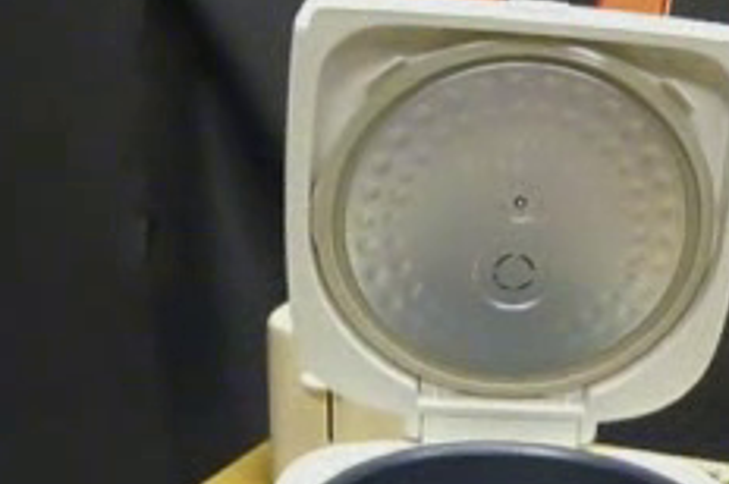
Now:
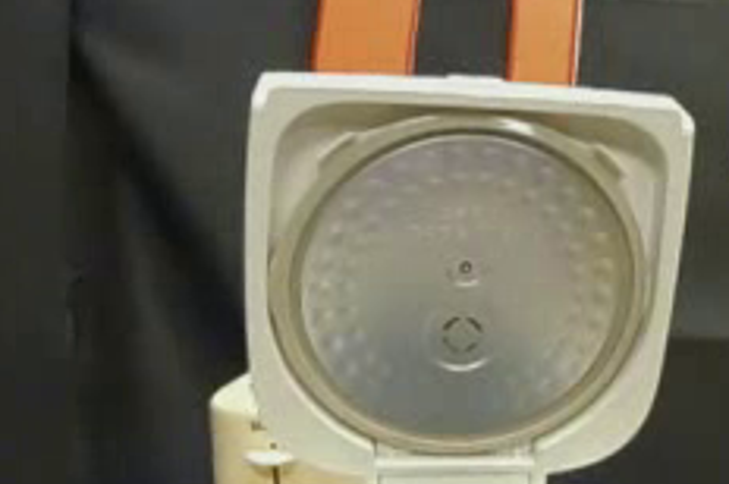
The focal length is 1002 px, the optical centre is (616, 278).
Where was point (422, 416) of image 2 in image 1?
[469, 356]
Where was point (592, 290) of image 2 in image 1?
[655, 231]
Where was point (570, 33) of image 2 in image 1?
out of view
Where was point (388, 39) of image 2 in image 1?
out of view
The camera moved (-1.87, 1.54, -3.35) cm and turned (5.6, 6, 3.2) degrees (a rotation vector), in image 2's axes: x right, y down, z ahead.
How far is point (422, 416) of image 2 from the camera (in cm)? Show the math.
Match in image 1: (469, 356)
Lens distortion: too large to triangulate
Depth by eye ≈ 51.2 cm
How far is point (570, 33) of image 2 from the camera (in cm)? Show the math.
Match in image 1: out of view, so can't triangulate
Depth by eye ≈ 93.4 cm
